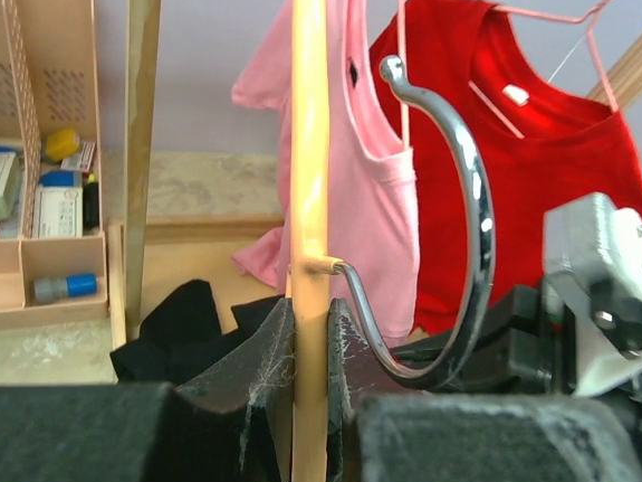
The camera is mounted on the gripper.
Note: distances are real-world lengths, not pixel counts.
- The spot at (171, 41) from the spot at (235, 126), distance?
- I'd say 18.5 centimeters.
- Find how much deeper the spot at (171, 41) is than the spot at (106, 432) in this image.
- Around 60.1 centimeters, I think.
- If I'm looking through this camera, how far away is the spot at (632, 388)?
- I'd say 19.0 centimeters.
- How much more distant from the viewpoint is the spot at (228, 150) than the spot at (344, 323)?
- Roughly 70.6 centimeters farther from the camera.
- Is the distance from the camera to the spot at (463, 110) greater than the distance to the spot at (235, 126)?
- no
- How far from the spot at (463, 110) is the spot at (344, 323)?
- Approximately 44.2 centimeters.
